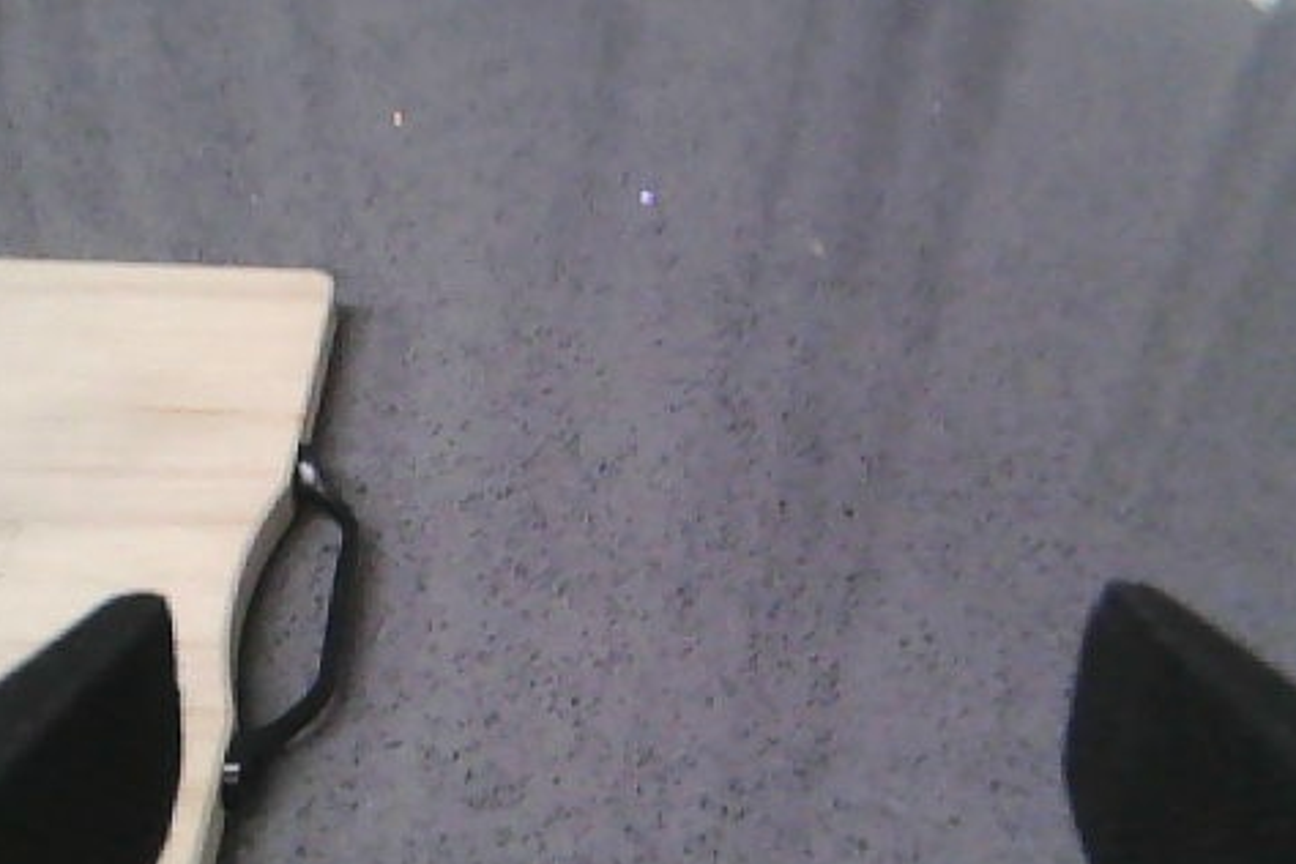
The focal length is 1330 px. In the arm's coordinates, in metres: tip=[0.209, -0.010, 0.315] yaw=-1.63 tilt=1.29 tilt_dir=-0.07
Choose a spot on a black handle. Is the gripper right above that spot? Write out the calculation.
Black handle: at (252, 745)
Where the gripper would land: below the picture
Offset right in the picture ≈ -0.088 m
Offset up in the picture ≈ 0.121 m
Picture right, in the arm's axes = (cos(yaw), sin(yaw)) = (cos(-1.63), sin(-1.63)) = (-0.059, -0.998)
Picture up, in the arm's axes = (-sin(yaw), cos(yaw)) = (0.998, -0.059)
Move = offset right · picture right + offset up · picture up = -0.088 · (-0.059, -0.998) + 0.121 · (0.998, -0.059) = (0.126, 0.081) m
Target = tip + move = (0.209, -0.010) + (0.126, 0.081) = (0.335, 0.071) m
Distance to move = √(0.126² + 0.081²) = 0.150 m
Lined up (within 0.02 m)? 0.150 ≥ 0.02, so no
